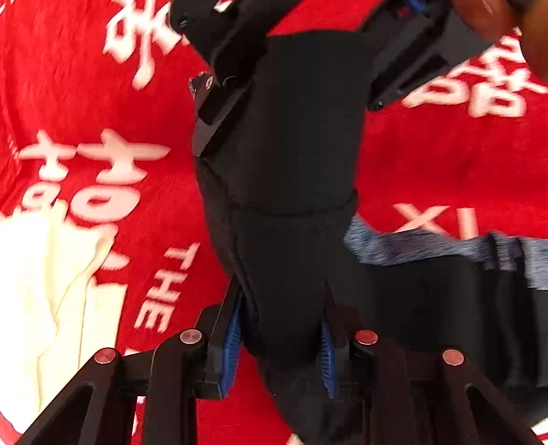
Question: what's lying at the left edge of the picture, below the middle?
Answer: a cream-colored cloth

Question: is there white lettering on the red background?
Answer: yes, there's white lettering printed on it.

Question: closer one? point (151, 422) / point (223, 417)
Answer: point (151, 422)

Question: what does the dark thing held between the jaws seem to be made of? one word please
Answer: fabric

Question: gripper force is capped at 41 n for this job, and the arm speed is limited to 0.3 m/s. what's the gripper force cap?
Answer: 41 n

